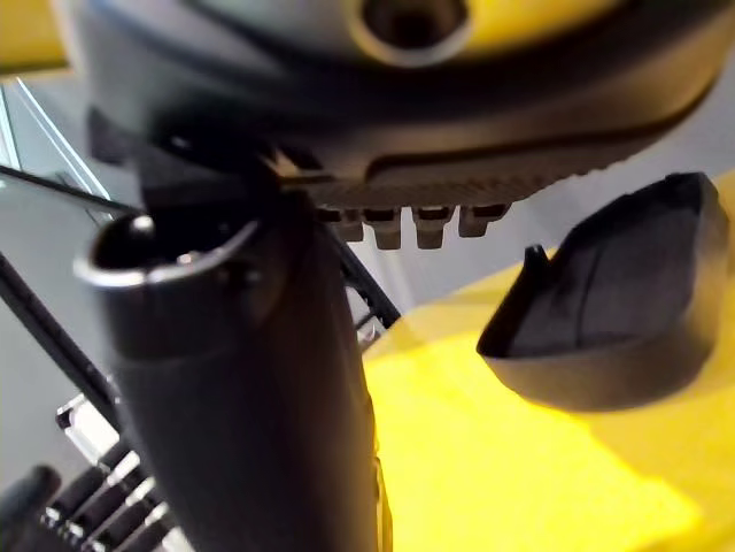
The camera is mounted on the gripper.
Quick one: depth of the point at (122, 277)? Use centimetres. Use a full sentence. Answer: The photo places the point at (122, 277) at a depth of 4.5 centimeters.
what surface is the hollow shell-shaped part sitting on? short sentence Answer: It's on a bright yellow surface.
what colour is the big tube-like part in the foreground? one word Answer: Black
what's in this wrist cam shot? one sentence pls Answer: A close-up of dark, rounded hardware and a tube-like part, with a hollow dark shell on a yellow surface to the right and black mechanical fingers at the lower left.
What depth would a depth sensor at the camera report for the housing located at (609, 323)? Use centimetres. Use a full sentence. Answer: The z-distance from the camera to the housing located at (609, 323) is 22.9 centimeters.
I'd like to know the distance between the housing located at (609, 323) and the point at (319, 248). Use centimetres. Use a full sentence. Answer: The actual distance between the housing located at (609, 323) and the point at (319, 248) is close to 23.4 centimeters.
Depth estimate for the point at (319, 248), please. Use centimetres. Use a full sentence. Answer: The point at (319, 248) appears at a camera distance of 6.4 centimeters.
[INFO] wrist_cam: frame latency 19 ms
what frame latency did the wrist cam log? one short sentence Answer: The logged frame latency was 19 ms.
